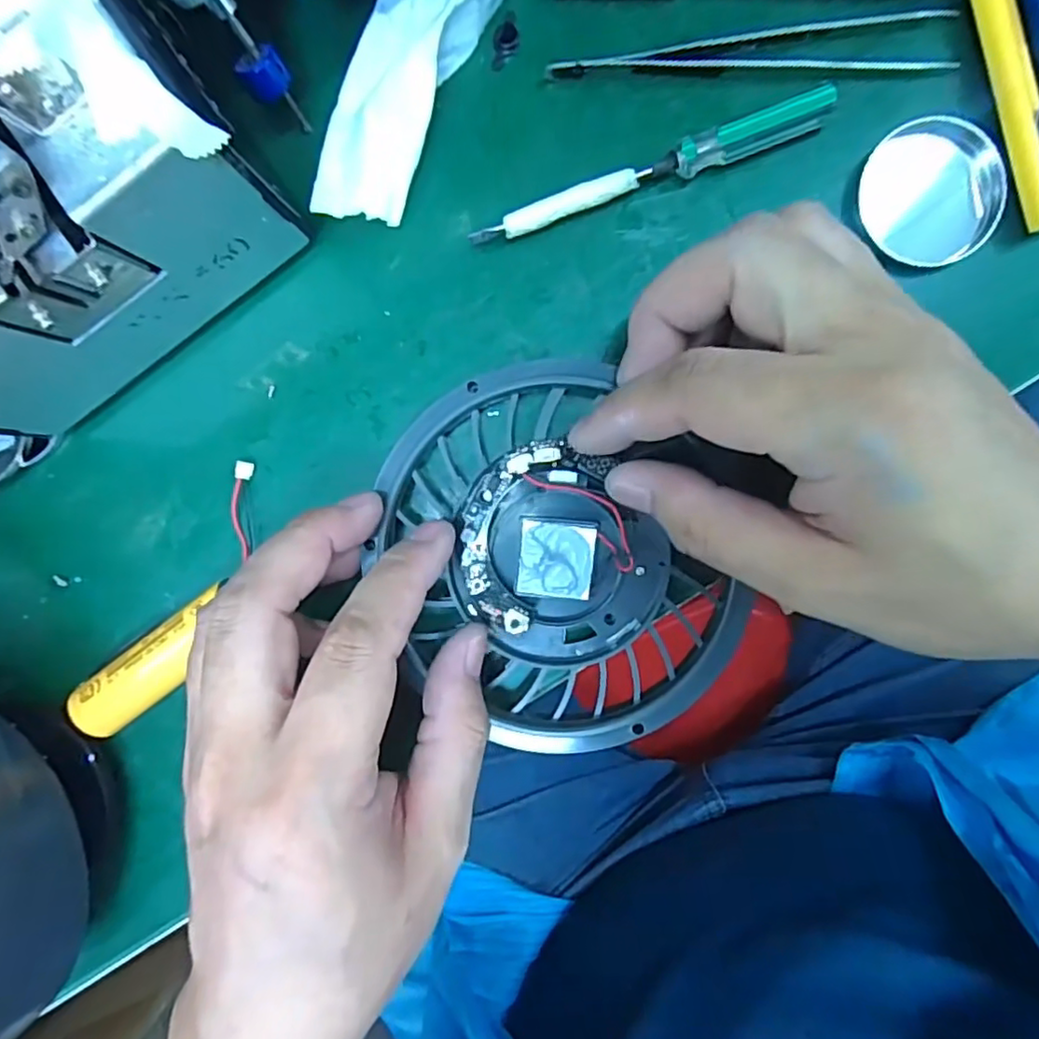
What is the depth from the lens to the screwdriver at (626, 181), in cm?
21.4
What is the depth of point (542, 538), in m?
0.215
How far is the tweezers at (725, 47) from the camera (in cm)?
21.2
